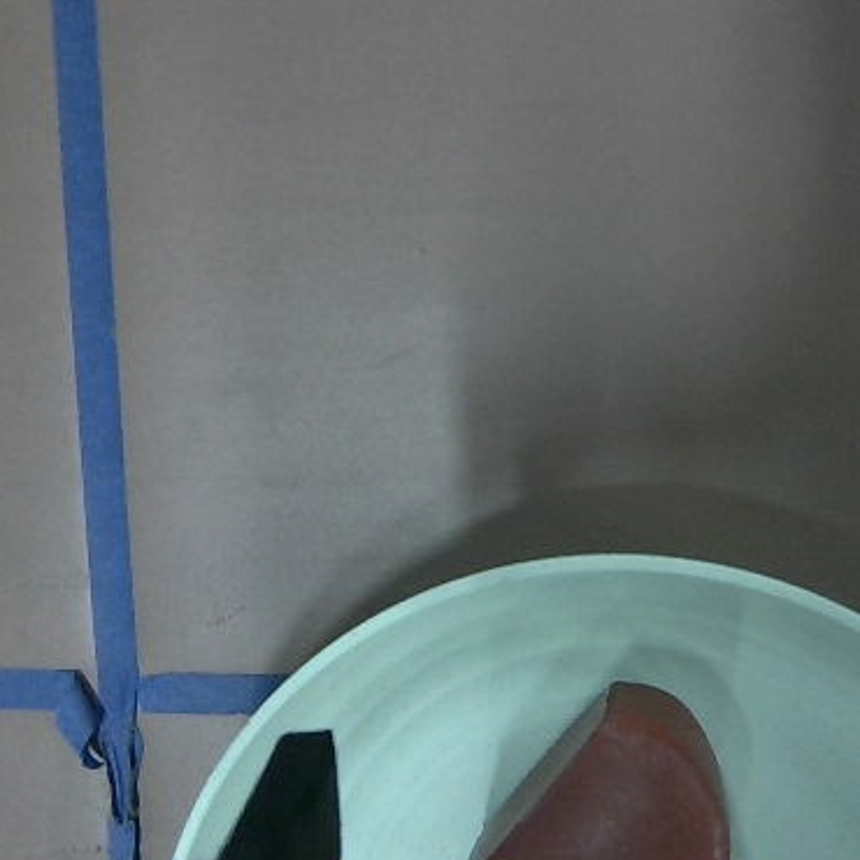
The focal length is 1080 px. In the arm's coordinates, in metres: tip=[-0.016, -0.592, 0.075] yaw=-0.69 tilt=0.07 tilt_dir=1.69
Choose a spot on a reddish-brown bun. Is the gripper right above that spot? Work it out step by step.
Reddish-brown bun: at (600, 828)
Where the gripper would land: (628, 626)
Offset right in the image ~ -0.006 m
Offset up in the image ~ -0.030 m
Image right, in the arm's axes = (cos(yaw), sin(yaw)) = (cos(-0.69), sin(-0.69)) = (0.771, -0.637)
Image up, in the arm's axes = (-sin(yaw), cos(yaw)) = (0.637, 0.771)
Move = offset right * image right + offset up * image up = -0.006 * (0.771, -0.637) + (-0.030) * (0.637, 0.771) = (-0.024, -0.019) m
Target = tip + move = (-0.016, -0.592) + (-0.024, -0.019) = (-0.040, -0.611) m
Distance to move = sqrt((-0.024)**2 + (-0.019)**2) = 0.031 m
Lined up (within 0.02 m)? 0.031 >= 0.02, so no
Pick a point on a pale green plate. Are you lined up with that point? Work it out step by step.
Pale green plate: at (821, 640)
Where the gripper would land: (628, 626)
Offset right in the image ~ 0.038 m
Offset up in the image ~ -0.001 m
Image right, in the arm's axes = (cos(yaw), sin(yaw)) = (cos(-0.69), sin(-0.69)) = (0.771, -0.637)
Image up, in the arm's axes = (-sin(yaw), cos(yaw)) = (0.637, 0.771)
Move = offset right * image right + offset up * image up = 0.038 * (0.771, -0.637) + (-0.001) * (0.637, 0.771) = (0.029, -0.025) m
Target = tip + move = (-0.016, -0.592) + (0.029, -0.025) = (0.013, -0.617) m
Distance to move = sqrt(0.029**2 + (-0.025)**2) = 0.038 m
Lined up (within 0.02 m)? 0.038 >= 0.02, so no
